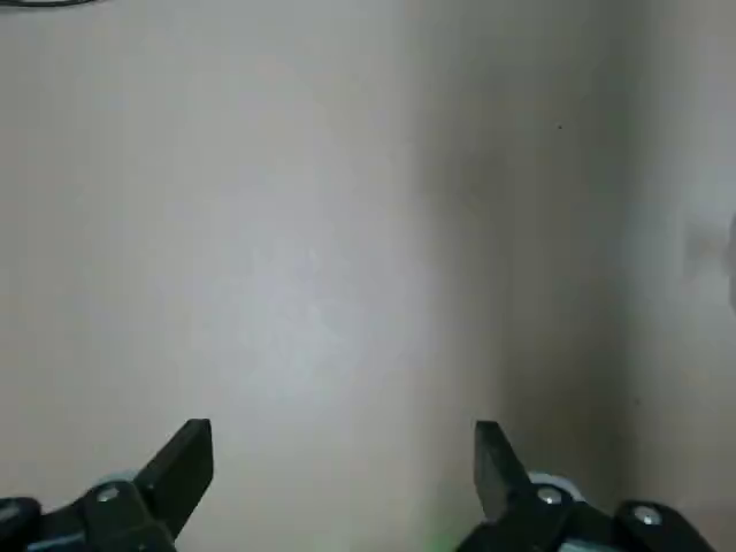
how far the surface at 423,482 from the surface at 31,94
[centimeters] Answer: 73.6cm
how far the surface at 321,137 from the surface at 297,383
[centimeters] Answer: 33.3cm
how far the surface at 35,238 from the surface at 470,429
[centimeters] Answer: 65.1cm
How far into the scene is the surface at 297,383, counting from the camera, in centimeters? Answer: 62.5cm
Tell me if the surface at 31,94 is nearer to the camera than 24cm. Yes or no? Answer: no
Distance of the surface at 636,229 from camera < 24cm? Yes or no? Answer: no
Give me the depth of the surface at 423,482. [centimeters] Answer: 65.3cm
